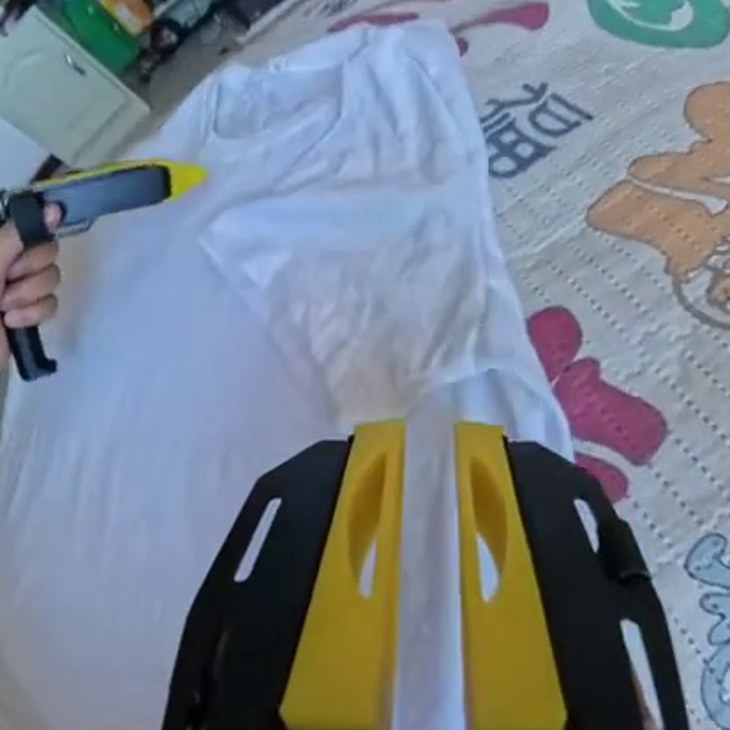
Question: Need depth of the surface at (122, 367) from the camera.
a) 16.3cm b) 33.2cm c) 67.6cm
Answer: b)

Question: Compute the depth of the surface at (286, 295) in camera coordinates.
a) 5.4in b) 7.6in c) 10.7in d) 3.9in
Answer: c)

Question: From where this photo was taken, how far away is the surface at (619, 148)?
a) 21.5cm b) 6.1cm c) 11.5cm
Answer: a)

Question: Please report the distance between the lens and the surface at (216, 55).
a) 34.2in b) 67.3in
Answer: b)

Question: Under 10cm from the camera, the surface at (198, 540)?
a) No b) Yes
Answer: a)

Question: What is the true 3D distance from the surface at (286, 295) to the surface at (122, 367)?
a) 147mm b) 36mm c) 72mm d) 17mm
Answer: a)

